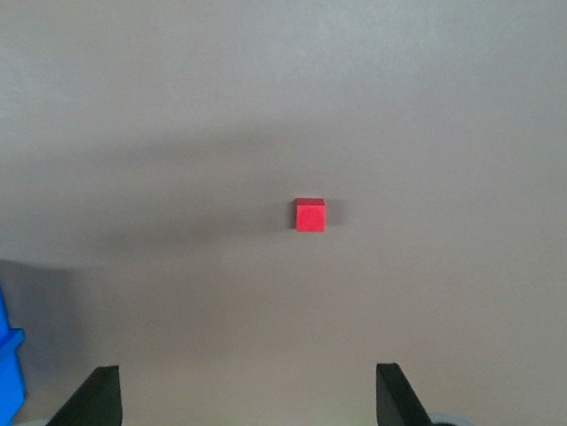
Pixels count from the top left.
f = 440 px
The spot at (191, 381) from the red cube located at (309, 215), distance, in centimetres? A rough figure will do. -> Around 33cm, point to point.
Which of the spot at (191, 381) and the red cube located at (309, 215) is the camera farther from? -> Farther: the spot at (191, 381)
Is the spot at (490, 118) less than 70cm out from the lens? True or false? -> True
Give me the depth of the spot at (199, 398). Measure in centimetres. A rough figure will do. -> It's roughly 67cm from the lens.
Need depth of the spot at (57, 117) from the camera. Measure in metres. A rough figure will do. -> It's about 0.54m away.
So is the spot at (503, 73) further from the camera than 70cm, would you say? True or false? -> False
